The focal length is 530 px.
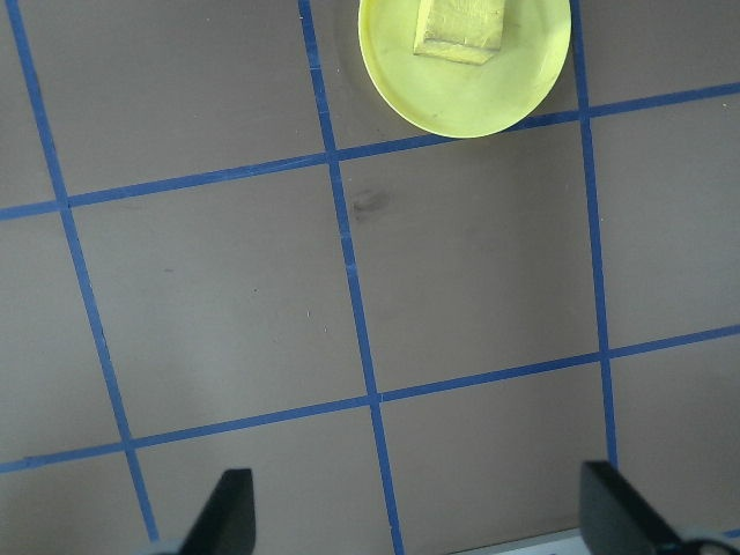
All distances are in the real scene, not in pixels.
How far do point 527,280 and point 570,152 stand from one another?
12.7cm

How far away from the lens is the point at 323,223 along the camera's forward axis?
1.635ft

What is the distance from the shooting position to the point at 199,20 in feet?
1.504

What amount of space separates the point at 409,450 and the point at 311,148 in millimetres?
316

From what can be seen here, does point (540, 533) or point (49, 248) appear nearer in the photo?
point (49, 248)

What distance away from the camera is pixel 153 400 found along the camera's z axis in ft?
1.703

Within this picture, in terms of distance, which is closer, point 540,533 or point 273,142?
point 273,142

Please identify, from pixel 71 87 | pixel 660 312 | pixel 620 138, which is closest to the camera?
pixel 71 87

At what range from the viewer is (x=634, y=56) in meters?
0.491

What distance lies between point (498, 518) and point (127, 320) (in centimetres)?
43.0

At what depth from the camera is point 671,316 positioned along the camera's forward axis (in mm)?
542

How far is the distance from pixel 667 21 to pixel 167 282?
52.0 centimetres

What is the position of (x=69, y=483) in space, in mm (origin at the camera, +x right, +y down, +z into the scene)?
(-302, 205, 528)

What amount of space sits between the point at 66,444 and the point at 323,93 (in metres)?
0.418

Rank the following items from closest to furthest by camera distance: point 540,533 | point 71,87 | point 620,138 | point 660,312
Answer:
point 71,87 → point 620,138 → point 660,312 → point 540,533

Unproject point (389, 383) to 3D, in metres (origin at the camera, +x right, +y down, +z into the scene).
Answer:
(0.014, 0.106, 0.533)

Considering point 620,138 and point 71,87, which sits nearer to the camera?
point 71,87

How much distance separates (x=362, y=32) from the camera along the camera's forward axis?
17.90 inches

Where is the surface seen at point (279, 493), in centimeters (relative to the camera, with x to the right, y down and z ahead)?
(-9.8, 22.1, 54.7)

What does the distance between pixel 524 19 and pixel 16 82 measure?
1.462 feet

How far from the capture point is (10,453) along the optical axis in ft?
1.702

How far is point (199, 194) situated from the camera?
485 millimetres

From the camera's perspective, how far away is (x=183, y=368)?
51.5 cm
